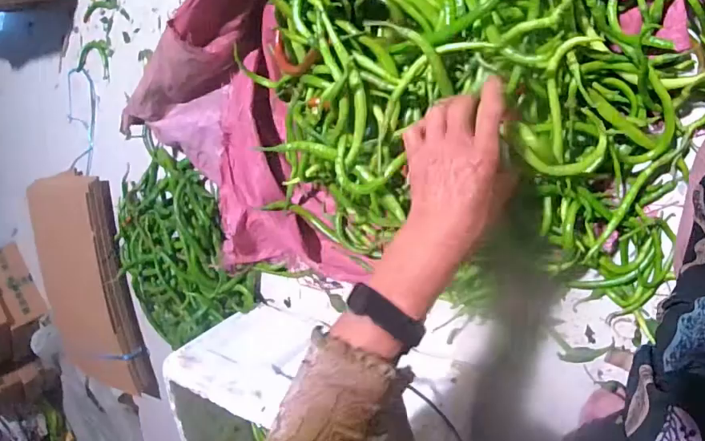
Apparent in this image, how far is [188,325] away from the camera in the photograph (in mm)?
980

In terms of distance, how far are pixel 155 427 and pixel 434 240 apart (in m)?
1.366

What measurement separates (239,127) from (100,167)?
2.032ft

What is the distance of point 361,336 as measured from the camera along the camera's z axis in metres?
0.363

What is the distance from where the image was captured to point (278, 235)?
776mm

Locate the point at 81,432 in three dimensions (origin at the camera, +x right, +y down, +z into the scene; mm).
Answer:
(-1306, 899, 1834)

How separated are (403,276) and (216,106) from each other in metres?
0.543

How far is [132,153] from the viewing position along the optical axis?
1.033 m

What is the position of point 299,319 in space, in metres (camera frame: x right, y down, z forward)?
(-0.098, 0.169, 0.849)

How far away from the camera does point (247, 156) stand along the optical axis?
0.750m

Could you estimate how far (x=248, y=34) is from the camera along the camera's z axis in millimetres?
740

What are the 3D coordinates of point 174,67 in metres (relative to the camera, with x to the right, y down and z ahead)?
(-0.295, -0.230, 0.721)

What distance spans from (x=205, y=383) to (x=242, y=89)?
434 mm

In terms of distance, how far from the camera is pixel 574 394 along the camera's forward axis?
0.597 m

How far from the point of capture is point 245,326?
81.4cm

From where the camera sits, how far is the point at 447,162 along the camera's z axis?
0.402m
